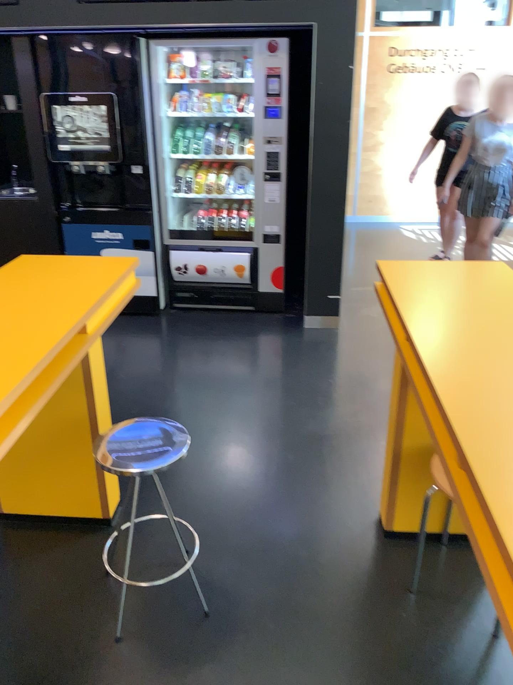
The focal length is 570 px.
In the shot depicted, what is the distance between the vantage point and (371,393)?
315 cm

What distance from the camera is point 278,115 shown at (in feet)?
12.2

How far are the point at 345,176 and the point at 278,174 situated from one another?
52 cm

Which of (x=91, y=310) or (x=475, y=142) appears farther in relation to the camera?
(x=475, y=142)

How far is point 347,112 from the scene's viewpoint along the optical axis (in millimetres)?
3453

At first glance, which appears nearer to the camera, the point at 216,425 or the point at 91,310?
the point at 91,310

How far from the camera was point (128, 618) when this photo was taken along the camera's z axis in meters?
1.81

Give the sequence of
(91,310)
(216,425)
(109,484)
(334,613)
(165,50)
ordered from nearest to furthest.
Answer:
(334,613), (91,310), (109,484), (216,425), (165,50)

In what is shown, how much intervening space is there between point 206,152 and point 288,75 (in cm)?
77

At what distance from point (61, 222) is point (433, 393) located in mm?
3370

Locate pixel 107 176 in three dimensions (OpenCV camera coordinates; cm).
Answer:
(-104, -110, 397)

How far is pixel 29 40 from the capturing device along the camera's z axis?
3541 mm

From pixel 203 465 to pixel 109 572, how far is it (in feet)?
2.68

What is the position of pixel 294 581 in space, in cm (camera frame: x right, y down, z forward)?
(13, 84, 194)

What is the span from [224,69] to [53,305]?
8.38 ft

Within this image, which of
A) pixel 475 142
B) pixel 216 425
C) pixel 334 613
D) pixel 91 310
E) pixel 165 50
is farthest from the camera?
pixel 475 142

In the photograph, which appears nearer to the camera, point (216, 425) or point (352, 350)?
point (216, 425)

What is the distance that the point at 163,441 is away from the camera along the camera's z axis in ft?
5.45

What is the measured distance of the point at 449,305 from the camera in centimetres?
183

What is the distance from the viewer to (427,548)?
6.77 feet

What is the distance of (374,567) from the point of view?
1.99 m

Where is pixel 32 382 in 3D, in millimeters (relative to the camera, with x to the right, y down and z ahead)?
(-599, 128, 1527)

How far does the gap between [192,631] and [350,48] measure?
3109 millimetres
